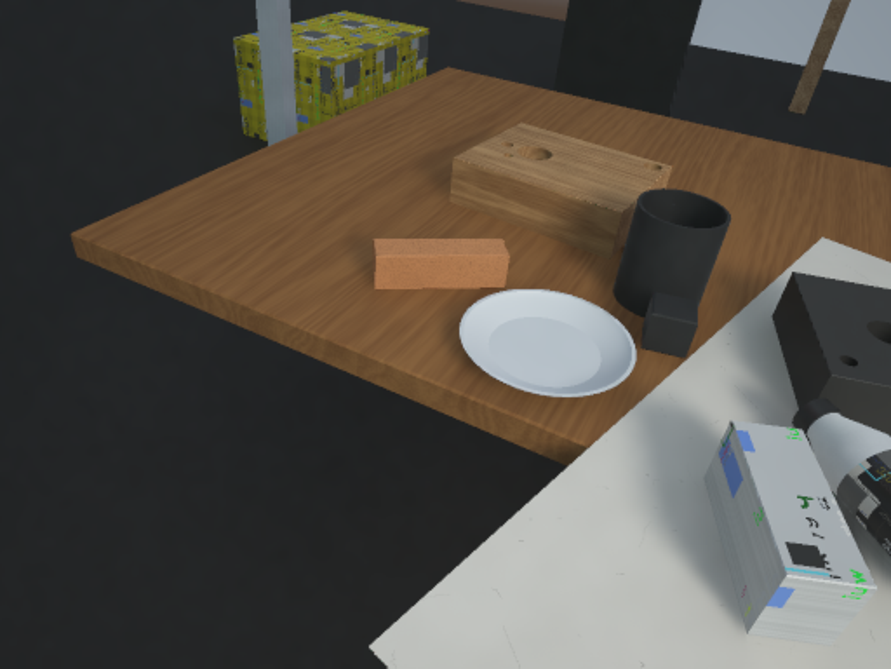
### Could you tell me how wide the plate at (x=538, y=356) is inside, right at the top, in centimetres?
13.7

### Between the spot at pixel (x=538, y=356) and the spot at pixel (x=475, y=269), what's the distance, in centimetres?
11.4

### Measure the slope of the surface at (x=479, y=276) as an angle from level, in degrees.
90

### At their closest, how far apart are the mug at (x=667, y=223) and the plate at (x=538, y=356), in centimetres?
4.2

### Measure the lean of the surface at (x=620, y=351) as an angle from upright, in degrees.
58

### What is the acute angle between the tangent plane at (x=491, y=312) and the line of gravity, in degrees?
61

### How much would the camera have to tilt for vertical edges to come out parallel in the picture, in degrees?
37

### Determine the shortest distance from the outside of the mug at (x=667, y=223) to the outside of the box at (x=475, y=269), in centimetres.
10.5

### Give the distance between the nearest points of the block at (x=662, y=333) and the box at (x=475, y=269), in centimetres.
13.0

